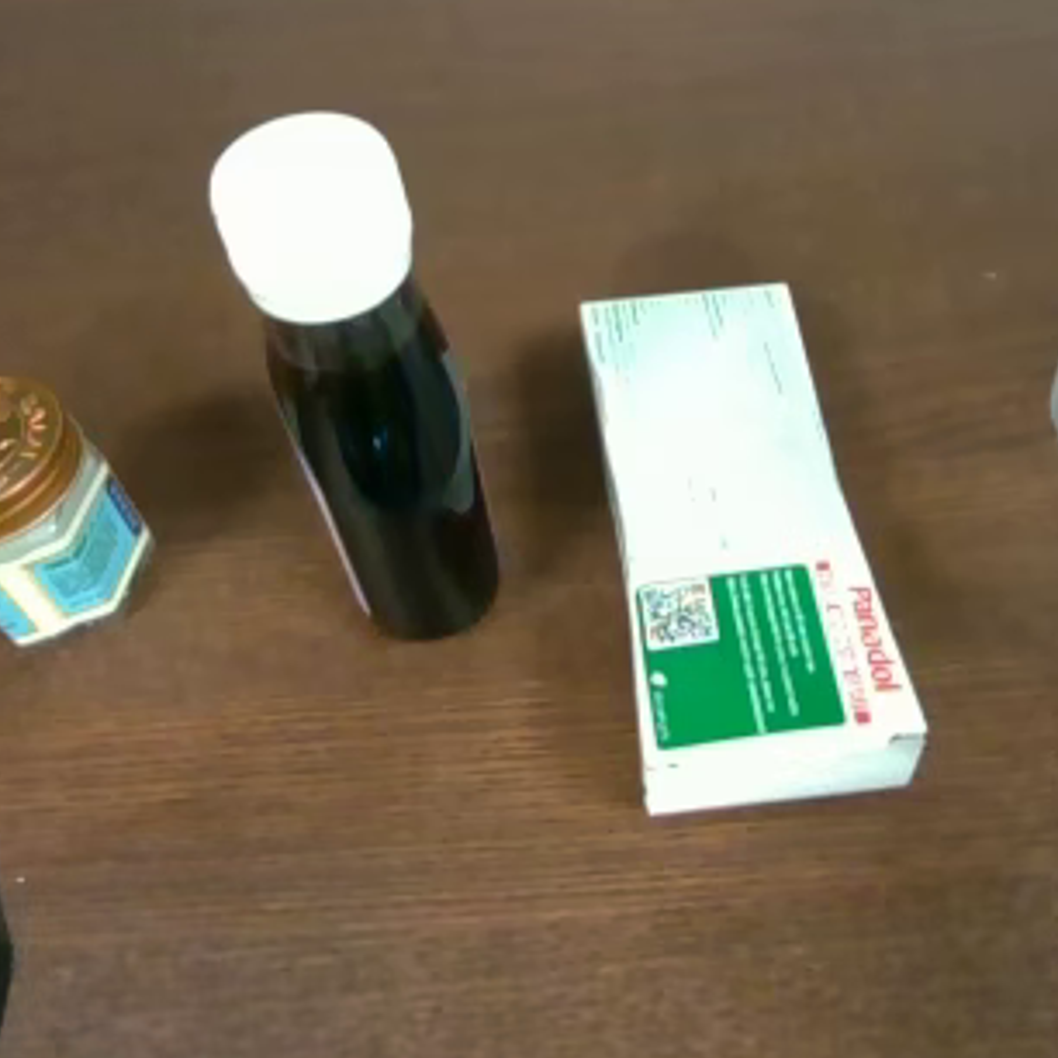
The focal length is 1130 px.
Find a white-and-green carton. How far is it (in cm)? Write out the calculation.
Location: (745, 541)
Edges: (622, 561), (856, 530)
Span in pixels = sqrt((856 - 622)**2 + (561 - 530)**2) = 236 px
True span ~ 4.6 cm
Depth = focal length * true span / span in pixels = 1130 * 4.6 / 236 = 22.0 cm
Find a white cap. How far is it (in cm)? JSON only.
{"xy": [312, 216], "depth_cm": 17.3}
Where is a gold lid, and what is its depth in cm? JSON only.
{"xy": [12, 506], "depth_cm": 22.5}
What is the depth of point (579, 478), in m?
0.28
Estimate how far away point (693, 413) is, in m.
0.25
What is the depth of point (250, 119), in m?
0.39
